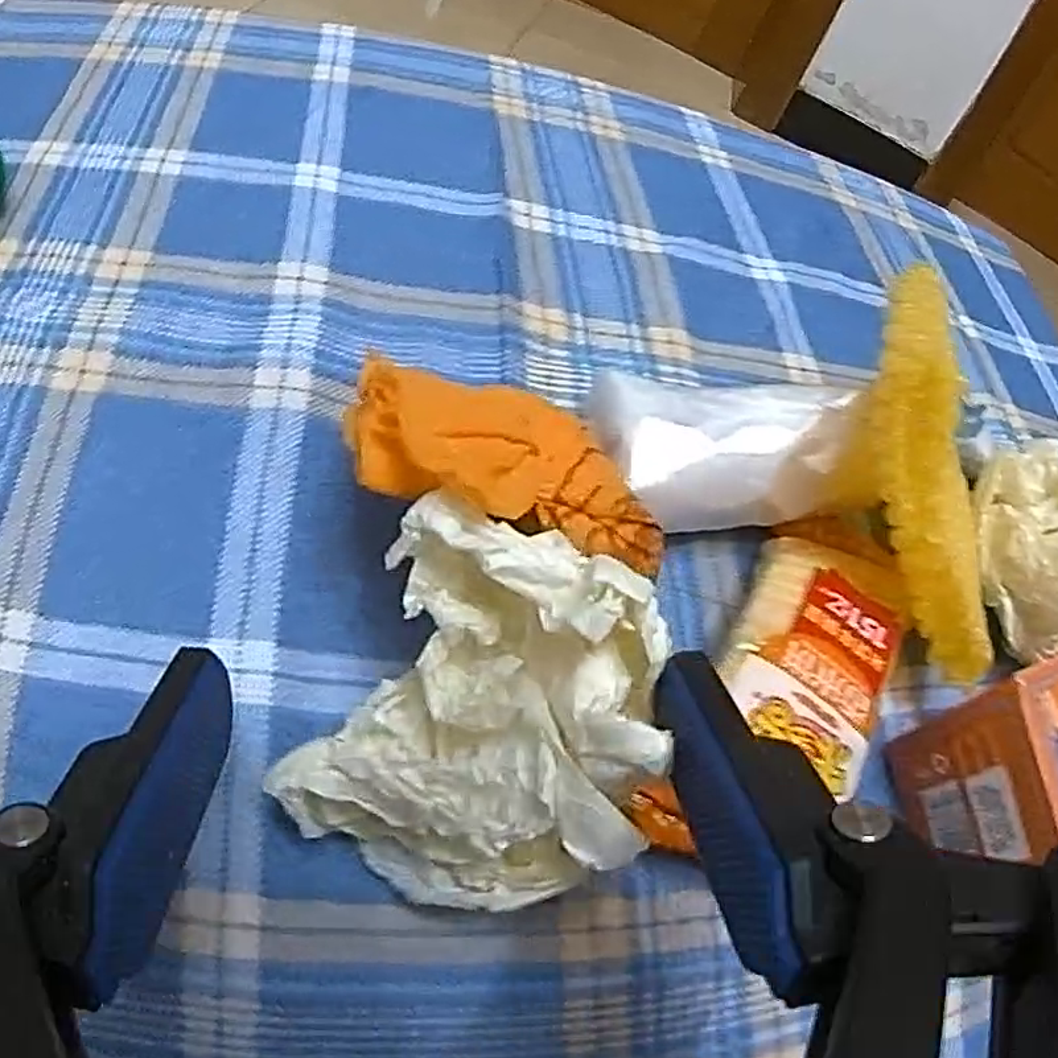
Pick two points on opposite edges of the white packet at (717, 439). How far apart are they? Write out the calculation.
Physical size ≈ 3.3 cm
Opposite edges: (711, 529), (722, 387)
Size in pixels = √((722 − 711)² + (529 − 387)²) = 142 px
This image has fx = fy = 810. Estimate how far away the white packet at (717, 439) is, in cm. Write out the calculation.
Distance from the camera = focal length × physical size ÷ size in pixels = 810 × 3.3 ÷ 142 = 18.8 cm
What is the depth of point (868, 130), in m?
1.513
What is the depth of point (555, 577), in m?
0.116
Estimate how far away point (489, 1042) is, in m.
0.115
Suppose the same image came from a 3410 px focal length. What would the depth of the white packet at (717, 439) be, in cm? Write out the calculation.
Distance from the camera = focal length × physical size ÷ size in pixels = 3410 × 3.3 ÷ 142 = 79.2 cm
